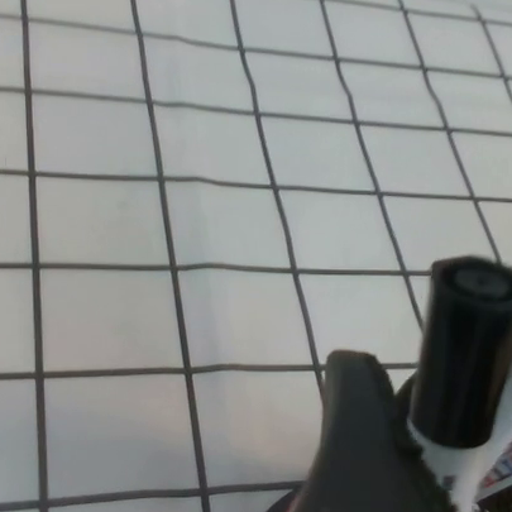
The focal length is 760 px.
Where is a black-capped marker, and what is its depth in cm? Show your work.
Position in the image: (465, 352)
Edge pixels: (429, 467), (489, 260)
Span in pixels = √((489 - 429)² + (467 - 260)²) = 216 px
Actual span ≈ 3.8 cm
Depth = focal length × actual span / span in pixels = 760 × 3.8 / 216 = 13.4 cm
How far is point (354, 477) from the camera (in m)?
0.08
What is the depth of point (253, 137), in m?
0.32
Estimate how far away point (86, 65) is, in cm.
31.6
